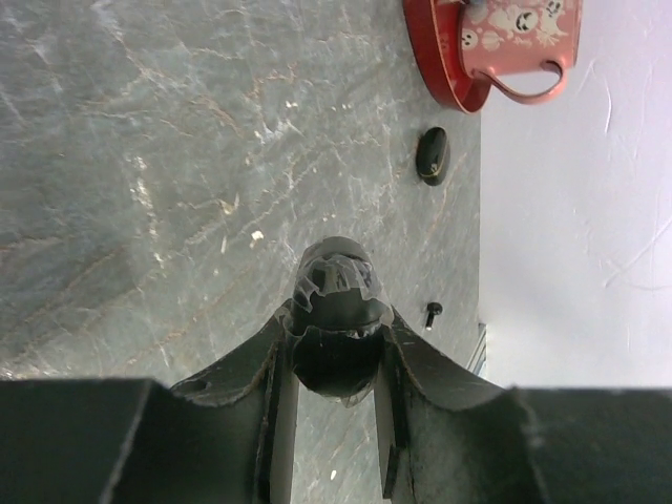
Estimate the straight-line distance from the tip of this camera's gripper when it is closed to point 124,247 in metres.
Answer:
0.082

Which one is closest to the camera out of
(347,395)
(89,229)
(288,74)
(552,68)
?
(347,395)

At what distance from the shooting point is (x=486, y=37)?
43.8 cm

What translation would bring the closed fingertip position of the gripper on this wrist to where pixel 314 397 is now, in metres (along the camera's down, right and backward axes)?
(0.079, -0.017, -0.127)

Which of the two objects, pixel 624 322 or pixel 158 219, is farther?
pixel 624 322

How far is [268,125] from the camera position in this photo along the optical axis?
213 millimetres

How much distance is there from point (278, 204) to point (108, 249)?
0.097 metres

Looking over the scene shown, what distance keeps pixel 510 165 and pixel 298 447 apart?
544mm

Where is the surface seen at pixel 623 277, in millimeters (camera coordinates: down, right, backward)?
(38, 430, -623)

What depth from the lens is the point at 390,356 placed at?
0.093 m

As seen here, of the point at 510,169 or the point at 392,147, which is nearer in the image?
the point at 392,147

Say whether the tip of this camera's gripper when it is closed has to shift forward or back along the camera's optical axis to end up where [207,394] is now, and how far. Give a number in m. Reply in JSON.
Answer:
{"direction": "back", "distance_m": 0.080}

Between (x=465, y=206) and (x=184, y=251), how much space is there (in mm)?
469

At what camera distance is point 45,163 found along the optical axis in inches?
5.00

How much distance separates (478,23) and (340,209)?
1.000 feet

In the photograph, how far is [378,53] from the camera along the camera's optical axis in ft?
1.016

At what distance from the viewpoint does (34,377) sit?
0.426 ft

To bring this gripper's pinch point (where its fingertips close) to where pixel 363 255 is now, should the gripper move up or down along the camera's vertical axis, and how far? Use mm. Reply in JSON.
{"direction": "up", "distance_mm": 18}

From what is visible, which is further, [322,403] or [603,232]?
[603,232]

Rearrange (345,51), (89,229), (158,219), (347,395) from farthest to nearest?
(345,51) > (158,219) > (89,229) > (347,395)

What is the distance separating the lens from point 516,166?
638 millimetres

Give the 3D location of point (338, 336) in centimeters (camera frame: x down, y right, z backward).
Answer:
(2.3, -0.1, -11.2)

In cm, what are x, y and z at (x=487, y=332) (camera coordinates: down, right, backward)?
(14.8, 27.3, -77.0)

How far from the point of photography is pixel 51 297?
0.132 meters

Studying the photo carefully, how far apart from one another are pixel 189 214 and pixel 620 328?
711mm

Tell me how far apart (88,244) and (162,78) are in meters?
0.070

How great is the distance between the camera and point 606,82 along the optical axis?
0.551 meters
